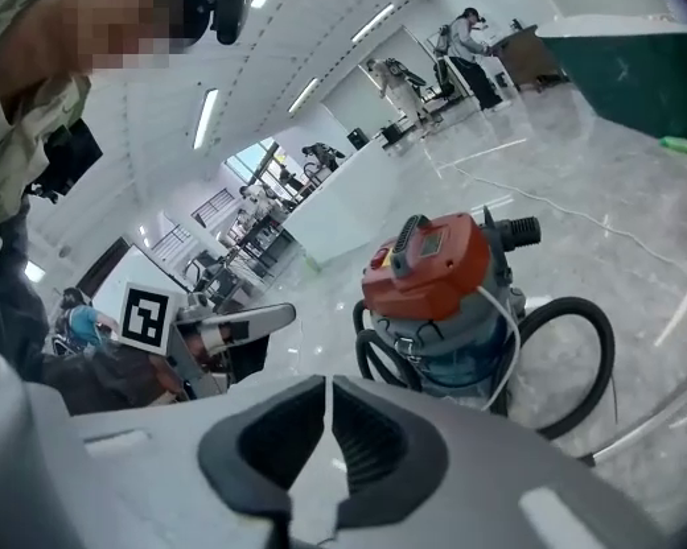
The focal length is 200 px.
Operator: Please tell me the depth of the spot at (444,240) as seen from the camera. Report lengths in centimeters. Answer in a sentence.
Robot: In this image, the depth of the spot at (444,240) is roughly 31.2 centimeters.
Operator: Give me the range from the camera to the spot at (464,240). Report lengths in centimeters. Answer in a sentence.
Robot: Relative to the camera, the spot at (464,240) sits at a depth of 27.9 centimeters.
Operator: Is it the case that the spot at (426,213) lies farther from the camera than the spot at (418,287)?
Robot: yes
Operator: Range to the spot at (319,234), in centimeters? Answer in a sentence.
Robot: In this image, the depth of the spot at (319,234) is roughly 176.0 centimeters.
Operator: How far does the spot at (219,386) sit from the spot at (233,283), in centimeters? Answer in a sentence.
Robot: The distance of the spot at (233,283) from the spot at (219,386) is about 421.3 centimeters.
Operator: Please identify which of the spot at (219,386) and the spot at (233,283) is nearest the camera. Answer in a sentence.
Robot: Depth-wise, of the spot at (219,386) and the spot at (233,283), the nearer is the spot at (219,386).
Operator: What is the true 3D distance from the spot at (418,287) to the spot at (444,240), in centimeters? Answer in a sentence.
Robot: The estimated distance from the spot at (444,240) to the spot at (418,287) is 9.1 centimeters.
